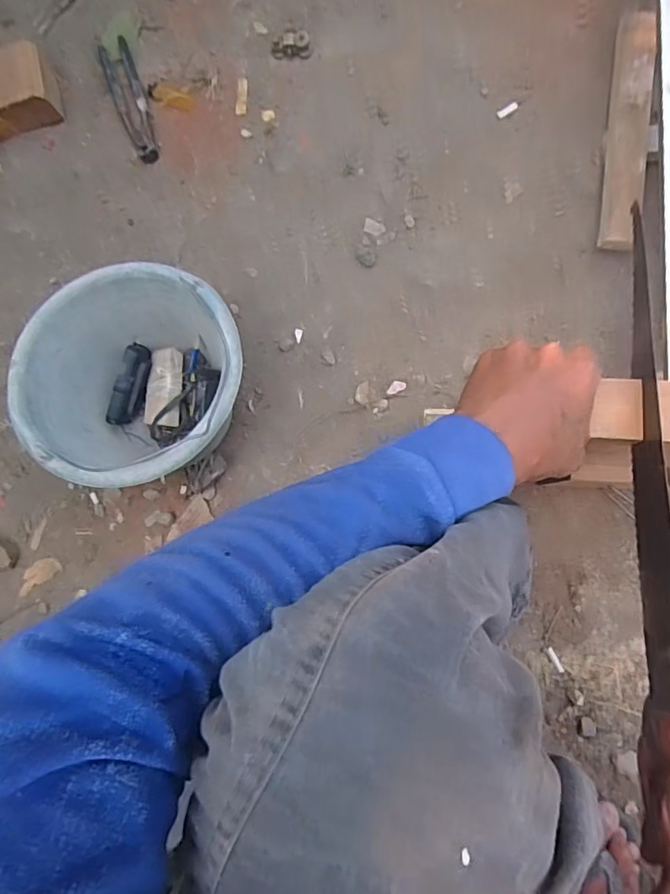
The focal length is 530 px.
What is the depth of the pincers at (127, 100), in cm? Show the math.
Opposite edges: (100, 43), (144, 164)
Actual size: about 19.2 cm
Apparent size = sqrt((144 - 100)^2 + (164 - 43)^2) = 129 px
Distance = focal length * actual size / apparent size = 530 * 19.2 / 129 = 78.9 cm
